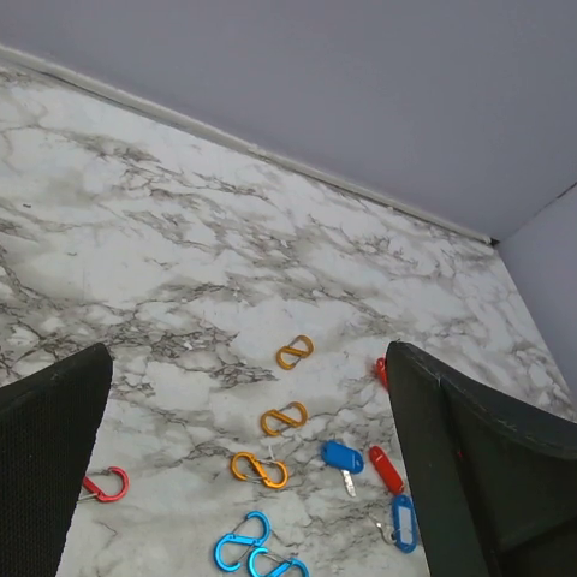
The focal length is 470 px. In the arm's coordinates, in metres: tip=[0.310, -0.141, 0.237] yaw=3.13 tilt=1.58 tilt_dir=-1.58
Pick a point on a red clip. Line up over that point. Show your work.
Red clip: pixel (118, 471)
Spot straight below the gripper: (83, 524)
Offset right in the picture ≈ 0.015 m
Offset up in the picture ≈ 0.034 m
Picture right, in the arm's axes = (cos(yaw), sin(yaw)) = (cos(3.13), sin(3.13)) = (-1.000, 0.012)
Picture up, in the arm's axes = (-sin(yaw), cos(yaw)) = (-0.012, -1.000)
Move = offset right × picture right + offset up × picture up = 0.015 × (-1.000, 0.012) + 0.034 × (-0.012, -1.000) = (-0.015, -0.034) m
Target = tip + move = (0.310, -0.141) + (-0.015, -0.034) = (0.295, -0.175) m
Length of the move = √((-0.015)² + (-0.034)²) = 0.037 m
Lined up already (within 0.02 m)? 0.037 ≥ 0.02, so no
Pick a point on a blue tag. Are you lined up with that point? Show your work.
Blue tag: pixel (337, 456)
Spot straight below the gripper: (83, 524)
Offset right in the picture ≈ 0.205 m
Offset up in the picture ≈ 0.080 m
Picture right, in the arm's axes = (cos(yaw), sin(yaw)) = (cos(3.13), sin(3.13)) = (-1.000, 0.012)
Picture up, in the arm's axes = (-sin(yaw), cos(yaw)) = (-0.012, -1.000)
Move = offset right × picture right + offset up × picture up = 0.205 × (-1.000, 0.012) + 0.080 × (-0.012, -1.000) = (-0.206, -0.078) m
Target = tip + move = (0.310, -0.141) + (-0.206, -0.078) = (0.104, -0.219) m
Length of the move = √((-0.206)² + (-0.078)²) = 0.220 m
Lined up (within 0.02 m)? 0.220 ≥ 0.02, so no
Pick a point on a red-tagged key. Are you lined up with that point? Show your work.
Red-tagged key: pixel (378, 456)
Spot straight below the gripper: (83, 524)
Offset right in the picture ≈ 0.255 m
Offset up in the picture ≈ 0.090 m
Picture right, in the arm's axes = (cos(yaw), sin(yaw)) = (cos(3.13), sin(3.13)) = (-1.000, 0.012)
Picture up, in the arm's axes = (-sin(yaw), cos(yaw)) = (-0.012, -1.000)
Move = offset right × picture right + offset up × picture up = 0.255 × (-1.000, 0.012) + 0.090 × (-0.012, -1.000) = (-0.256, -0.087) m
Target = tip + move = (0.310, -0.141) + (-0.256, -0.087) = (0.054, -0.228) m
Length of the move = √((-0.256)² + (-0.087)²) = 0.270 m
Lined up (within 0.02 m)? 0.270 ≥ 0.02, so no
